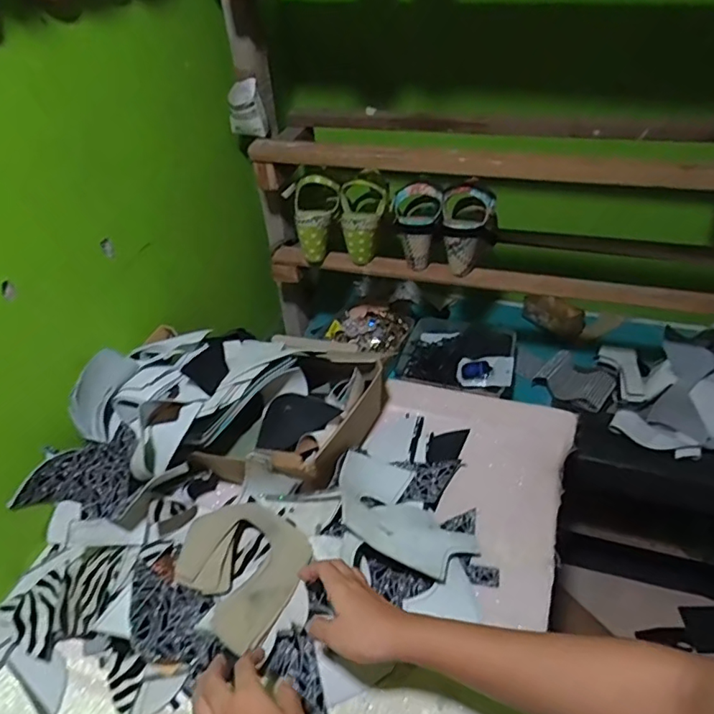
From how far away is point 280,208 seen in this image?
1007mm

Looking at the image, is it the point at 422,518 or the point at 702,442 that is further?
the point at 702,442

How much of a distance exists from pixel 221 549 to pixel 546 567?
1.252 ft

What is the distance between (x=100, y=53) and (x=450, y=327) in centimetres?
75.7

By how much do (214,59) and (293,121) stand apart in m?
0.194

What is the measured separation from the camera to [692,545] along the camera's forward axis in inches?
45.88

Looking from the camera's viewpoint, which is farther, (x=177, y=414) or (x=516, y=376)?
(x=516, y=376)

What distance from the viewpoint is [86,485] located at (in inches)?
27.54

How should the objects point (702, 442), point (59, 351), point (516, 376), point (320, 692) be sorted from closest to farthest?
point (320, 692), point (59, 351), point (702, 442), point (516, 376)

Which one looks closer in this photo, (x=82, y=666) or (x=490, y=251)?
(x=82, y=666)

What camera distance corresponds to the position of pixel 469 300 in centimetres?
126.5

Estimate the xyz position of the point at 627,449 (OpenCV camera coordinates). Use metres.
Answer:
(0.452, 0.154, 0.909)

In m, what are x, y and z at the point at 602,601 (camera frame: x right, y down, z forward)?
(0.629, 0.627, 1.393)

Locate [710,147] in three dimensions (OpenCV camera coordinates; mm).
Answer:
(542, -321, 833)

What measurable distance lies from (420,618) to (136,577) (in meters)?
0.331

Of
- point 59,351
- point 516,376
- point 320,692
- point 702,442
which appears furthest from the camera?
point 516,376

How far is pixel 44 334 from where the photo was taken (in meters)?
0.631

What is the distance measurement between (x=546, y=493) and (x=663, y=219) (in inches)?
20.67

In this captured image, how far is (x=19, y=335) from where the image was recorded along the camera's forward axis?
60.2 centimetres

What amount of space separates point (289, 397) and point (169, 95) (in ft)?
1.604

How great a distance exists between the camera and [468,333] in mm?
1090

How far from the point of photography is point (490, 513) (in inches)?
27.50

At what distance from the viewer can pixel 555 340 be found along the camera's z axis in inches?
46.10
